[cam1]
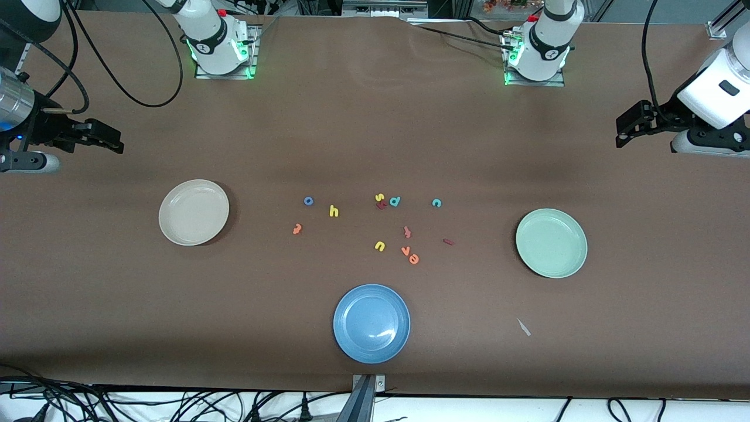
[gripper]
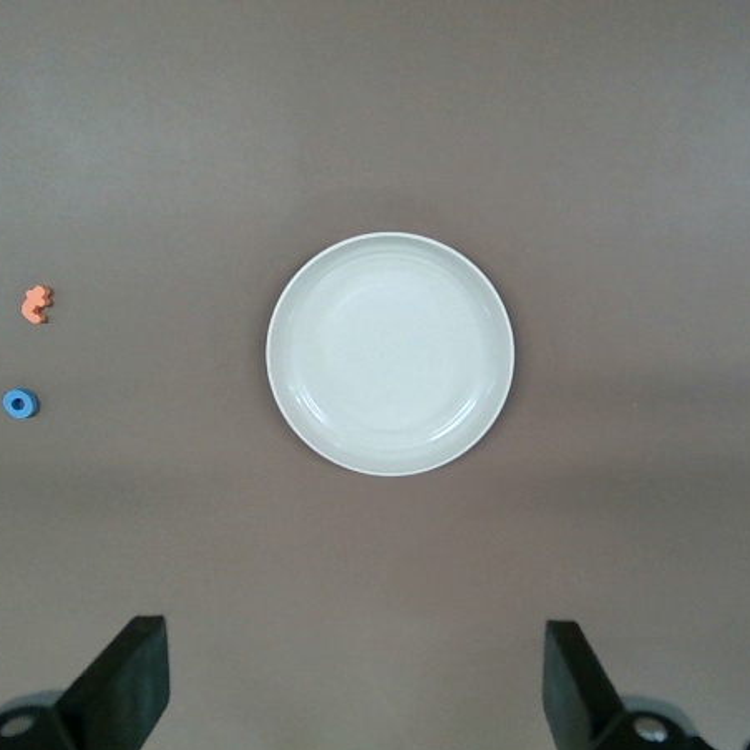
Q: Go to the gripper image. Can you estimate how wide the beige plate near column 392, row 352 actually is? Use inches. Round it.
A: 8 inches
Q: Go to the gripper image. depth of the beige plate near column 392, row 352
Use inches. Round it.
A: 21 inches
